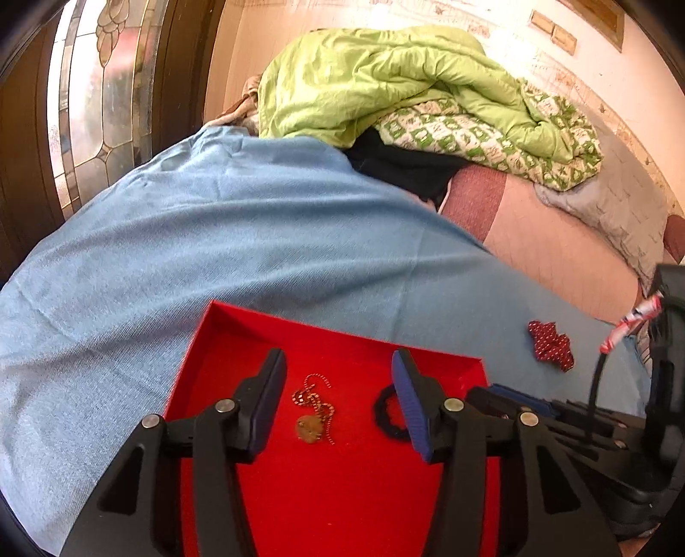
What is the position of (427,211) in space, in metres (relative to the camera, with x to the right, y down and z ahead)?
(0.160, -0.138, 0.452)

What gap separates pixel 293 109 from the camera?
422 mm

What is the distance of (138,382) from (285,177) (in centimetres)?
33.6

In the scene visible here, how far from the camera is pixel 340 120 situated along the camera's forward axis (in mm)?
430

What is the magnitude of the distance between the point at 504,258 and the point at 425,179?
0.819 ft

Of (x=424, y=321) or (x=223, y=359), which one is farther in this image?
(x=424, y=321)

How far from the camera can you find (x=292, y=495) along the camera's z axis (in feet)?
0.408

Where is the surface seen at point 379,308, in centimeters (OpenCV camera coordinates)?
(4.0, 2.3, 26.9)

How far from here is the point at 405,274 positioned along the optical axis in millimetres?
320

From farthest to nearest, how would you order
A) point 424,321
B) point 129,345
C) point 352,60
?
point 352,60 > point 424,321 > point 129,345

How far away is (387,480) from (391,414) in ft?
0.177

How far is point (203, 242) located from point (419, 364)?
24.6 centimetres

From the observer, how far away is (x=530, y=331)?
314mm

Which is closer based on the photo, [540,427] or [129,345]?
[540,427]

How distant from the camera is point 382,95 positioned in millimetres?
410

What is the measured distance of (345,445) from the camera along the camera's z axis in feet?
0.522

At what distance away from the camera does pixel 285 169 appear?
419 mm

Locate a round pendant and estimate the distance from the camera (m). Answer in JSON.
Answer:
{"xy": [310, 429], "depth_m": 0.155}
